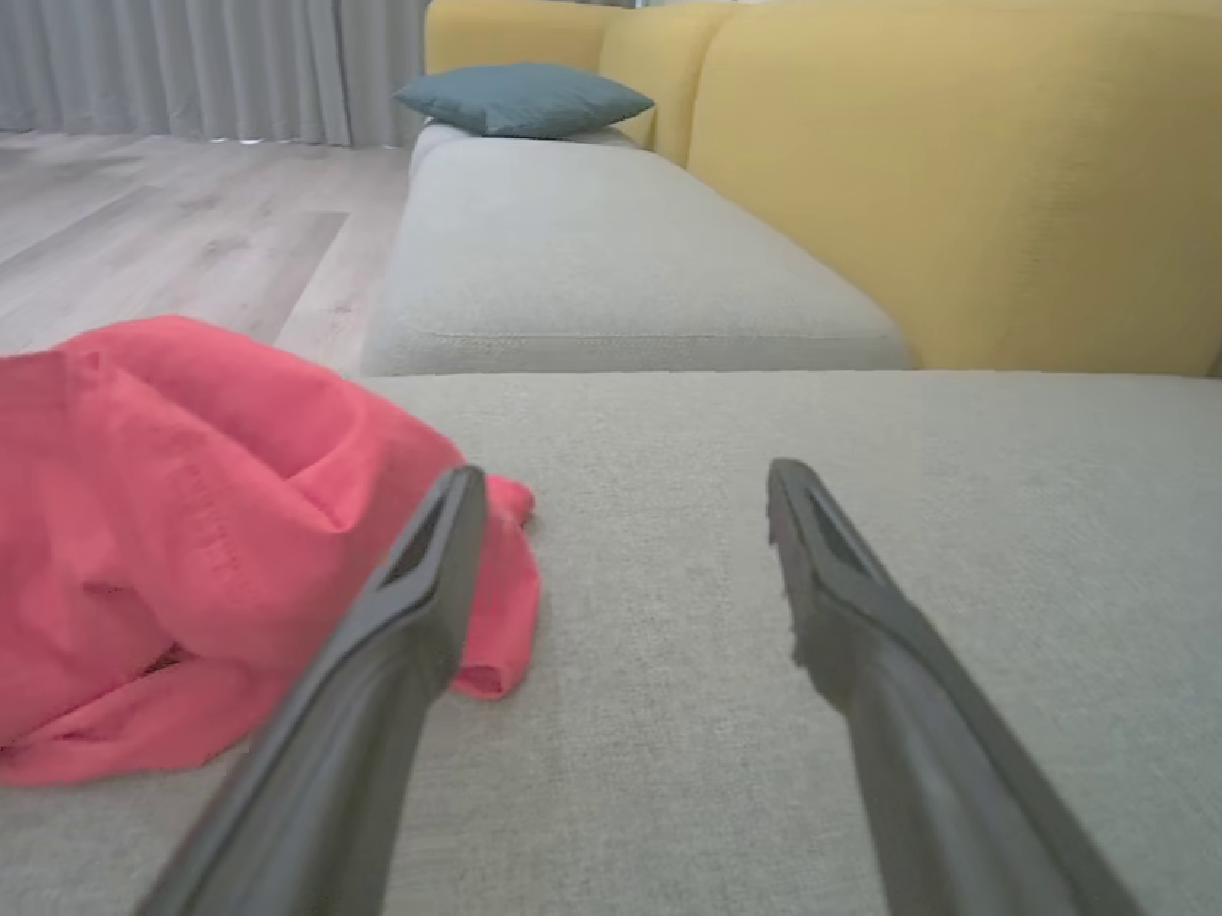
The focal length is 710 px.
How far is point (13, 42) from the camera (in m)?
3.02
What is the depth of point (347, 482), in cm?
18.2
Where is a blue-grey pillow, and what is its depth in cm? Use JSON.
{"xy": [519, 101], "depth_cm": 161.6}
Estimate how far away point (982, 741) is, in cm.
6.2
